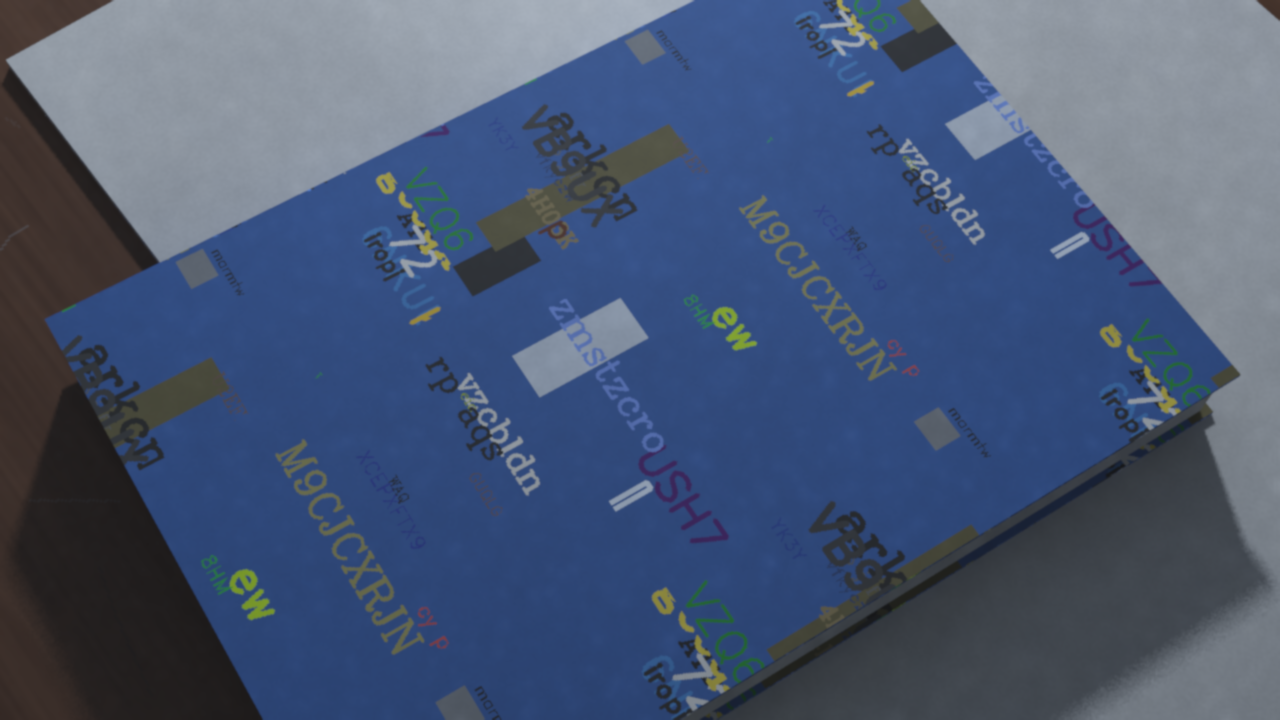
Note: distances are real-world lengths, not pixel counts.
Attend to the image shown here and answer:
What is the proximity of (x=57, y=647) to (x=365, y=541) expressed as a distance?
0.06m

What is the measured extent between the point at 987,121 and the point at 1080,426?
66mm

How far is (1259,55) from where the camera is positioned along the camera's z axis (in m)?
0.38

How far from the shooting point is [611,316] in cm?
32.8

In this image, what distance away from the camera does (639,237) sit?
1.100 feet

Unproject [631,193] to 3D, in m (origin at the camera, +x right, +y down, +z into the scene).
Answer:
(-0.002, -0.031, 0.340)

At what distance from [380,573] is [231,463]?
3.3 centimetres

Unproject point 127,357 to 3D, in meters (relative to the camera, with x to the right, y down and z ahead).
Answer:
(-0.091, 0.000, 0.321)

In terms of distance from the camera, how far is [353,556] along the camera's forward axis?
1.001 ft

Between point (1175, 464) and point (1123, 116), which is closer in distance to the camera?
point (1175, 464)

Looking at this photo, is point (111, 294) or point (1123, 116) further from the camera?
point (1123, 116)

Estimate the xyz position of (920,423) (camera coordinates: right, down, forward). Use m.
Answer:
(0.050, 0.011, 0.320)

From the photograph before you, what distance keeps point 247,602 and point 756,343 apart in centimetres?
10.0

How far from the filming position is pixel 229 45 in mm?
373

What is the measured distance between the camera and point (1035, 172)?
0.34 meters

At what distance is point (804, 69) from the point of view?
1.160 ft

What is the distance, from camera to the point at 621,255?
333 millimetres

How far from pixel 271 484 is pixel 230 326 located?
3.2 cm

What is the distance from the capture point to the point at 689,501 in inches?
12.27

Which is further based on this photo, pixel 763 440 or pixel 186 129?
pixel 186 129

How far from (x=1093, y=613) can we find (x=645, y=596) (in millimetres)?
82
